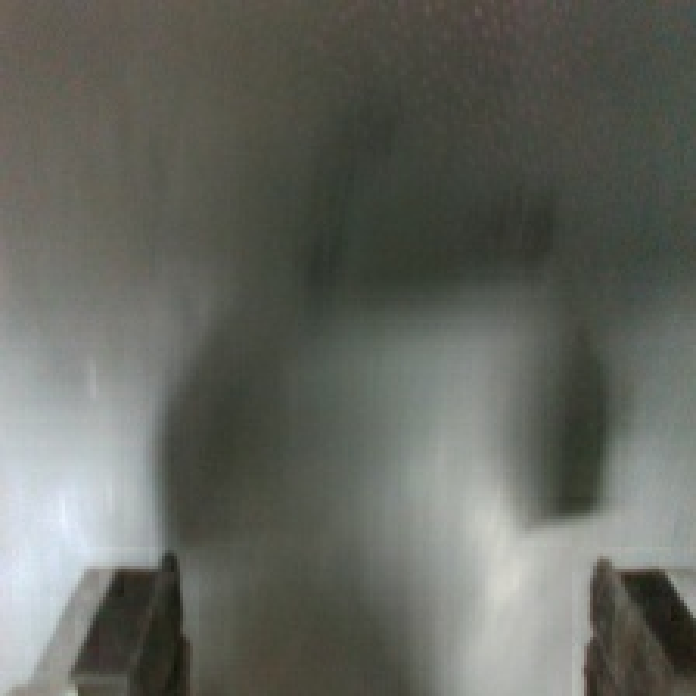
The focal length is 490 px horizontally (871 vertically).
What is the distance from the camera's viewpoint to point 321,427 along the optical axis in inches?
3.49

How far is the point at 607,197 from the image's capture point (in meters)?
0.08

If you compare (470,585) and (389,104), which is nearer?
(389,104)

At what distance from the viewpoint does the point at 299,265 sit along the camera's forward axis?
0.269ft

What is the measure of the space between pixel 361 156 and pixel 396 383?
24 millimetres

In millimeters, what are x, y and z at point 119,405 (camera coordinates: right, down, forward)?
(-41, 6, 86)

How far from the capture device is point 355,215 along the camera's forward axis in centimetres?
8.1

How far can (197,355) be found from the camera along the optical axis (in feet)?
0.28

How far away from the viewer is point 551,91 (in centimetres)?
7.8

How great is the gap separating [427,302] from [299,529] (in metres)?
0.03

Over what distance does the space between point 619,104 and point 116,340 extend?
0.280 feet

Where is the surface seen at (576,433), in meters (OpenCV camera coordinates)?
(0.041, 0.009, 0.091)

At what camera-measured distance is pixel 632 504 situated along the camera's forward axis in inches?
3.74

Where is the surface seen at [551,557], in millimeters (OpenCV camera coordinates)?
(39, 24, 97)

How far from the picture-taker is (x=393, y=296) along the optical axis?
8.4cm

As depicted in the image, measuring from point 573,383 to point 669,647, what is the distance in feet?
0.09

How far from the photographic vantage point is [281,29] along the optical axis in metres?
0.07

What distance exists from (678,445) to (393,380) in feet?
0.18
